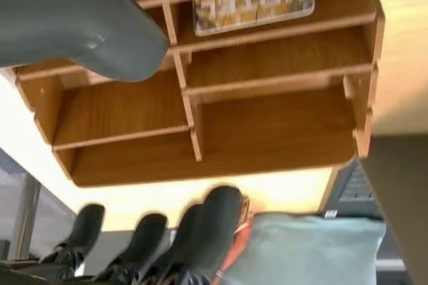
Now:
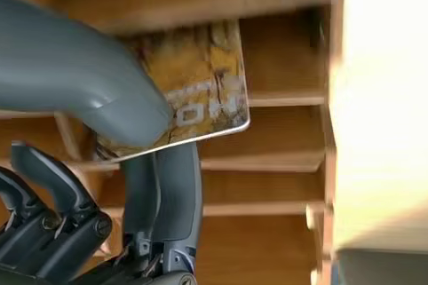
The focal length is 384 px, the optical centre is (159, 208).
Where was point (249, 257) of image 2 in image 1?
[296, 125]
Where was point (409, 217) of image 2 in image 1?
[416, 99]
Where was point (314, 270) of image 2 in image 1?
[355, 129]
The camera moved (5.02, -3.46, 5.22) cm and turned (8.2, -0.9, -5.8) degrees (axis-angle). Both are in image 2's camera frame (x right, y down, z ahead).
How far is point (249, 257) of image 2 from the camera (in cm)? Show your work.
In image 1: (296, 125)
Lens distortion: small
Corrected for the turn = (296, 125) rotated by (-8.2, 0.9, 5.8) degrees = (305, 195)
Parallax in y = 195 - 257 = -62 px
Pixels from centre = 195 - 208 = -13 px
Depth = (focal length × move down - pixels from centre × move ahead) / parallax = (384 × (-3.46) - (-13) × 5.22) / (-62) = (-1328.64 - (-67.86)) / (-62) = -1260.78 / (-62) = 20.3 cm
